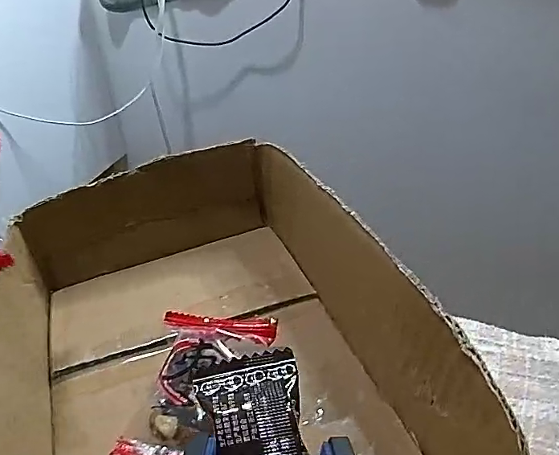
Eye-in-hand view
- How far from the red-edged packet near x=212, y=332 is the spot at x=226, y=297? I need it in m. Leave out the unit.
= 0.055
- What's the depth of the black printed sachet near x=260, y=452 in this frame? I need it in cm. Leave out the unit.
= 10.7
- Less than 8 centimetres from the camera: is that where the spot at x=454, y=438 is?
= no
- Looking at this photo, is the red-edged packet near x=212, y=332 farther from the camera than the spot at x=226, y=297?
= no
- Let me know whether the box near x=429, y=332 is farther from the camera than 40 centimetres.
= no
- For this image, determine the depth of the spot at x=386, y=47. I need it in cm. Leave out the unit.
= 57.5
